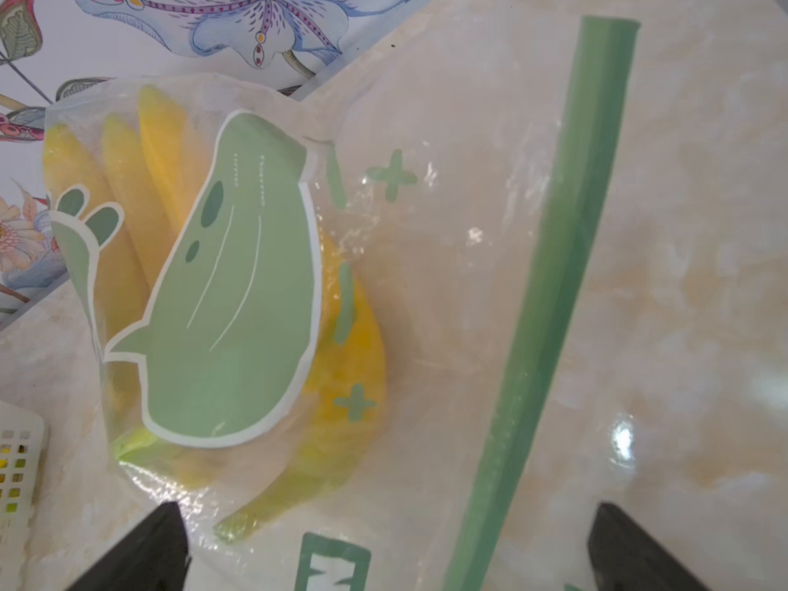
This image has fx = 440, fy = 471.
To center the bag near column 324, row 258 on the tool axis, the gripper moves 0.019 m to the left and 0.044 m up.
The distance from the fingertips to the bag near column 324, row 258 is 0.062 m.
